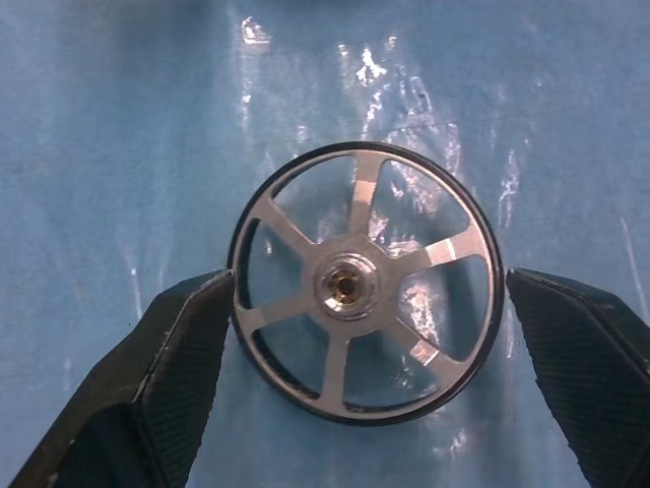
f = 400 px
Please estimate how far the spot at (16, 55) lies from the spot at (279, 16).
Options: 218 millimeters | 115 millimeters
115 millimeters
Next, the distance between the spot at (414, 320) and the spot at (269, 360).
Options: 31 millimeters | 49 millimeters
49 millimeters
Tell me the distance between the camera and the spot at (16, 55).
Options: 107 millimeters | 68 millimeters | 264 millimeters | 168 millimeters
168 millimeters
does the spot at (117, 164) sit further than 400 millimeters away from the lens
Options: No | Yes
No
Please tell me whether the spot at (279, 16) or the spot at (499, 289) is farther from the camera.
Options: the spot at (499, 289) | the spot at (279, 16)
the spot at (279, 16)
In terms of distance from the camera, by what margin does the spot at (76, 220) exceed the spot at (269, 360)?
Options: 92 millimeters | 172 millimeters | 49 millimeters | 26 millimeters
26 millimeters
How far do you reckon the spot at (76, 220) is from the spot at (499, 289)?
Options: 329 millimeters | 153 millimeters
153 millimeters
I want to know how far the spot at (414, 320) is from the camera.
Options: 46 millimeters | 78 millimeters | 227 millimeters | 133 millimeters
133 millimeters
